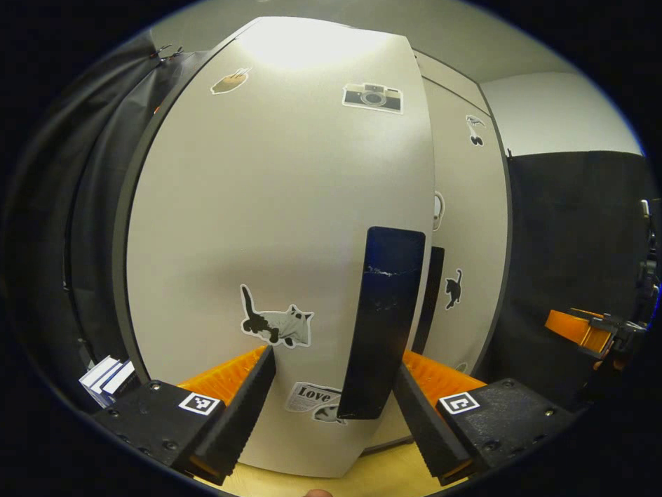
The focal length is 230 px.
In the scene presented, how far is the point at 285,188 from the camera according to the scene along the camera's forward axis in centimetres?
12.7

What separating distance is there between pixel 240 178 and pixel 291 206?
0.039 meters

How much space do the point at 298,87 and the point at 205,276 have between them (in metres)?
0.168

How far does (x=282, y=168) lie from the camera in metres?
0.127

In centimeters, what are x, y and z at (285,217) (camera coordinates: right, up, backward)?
(-2.7, 2.0, -12.7)

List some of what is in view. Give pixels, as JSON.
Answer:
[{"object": "black handle", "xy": [383, 324]}]

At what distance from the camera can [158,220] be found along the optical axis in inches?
4.79

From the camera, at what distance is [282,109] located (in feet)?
0.415

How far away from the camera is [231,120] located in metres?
0.124

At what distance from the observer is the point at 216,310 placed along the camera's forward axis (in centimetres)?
12.5

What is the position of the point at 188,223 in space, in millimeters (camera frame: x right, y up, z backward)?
(-92, 19, -123)

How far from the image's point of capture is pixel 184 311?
124 mm

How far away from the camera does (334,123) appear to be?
0.128 metres

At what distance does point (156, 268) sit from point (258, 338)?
0.091 meters

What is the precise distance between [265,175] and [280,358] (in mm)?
132
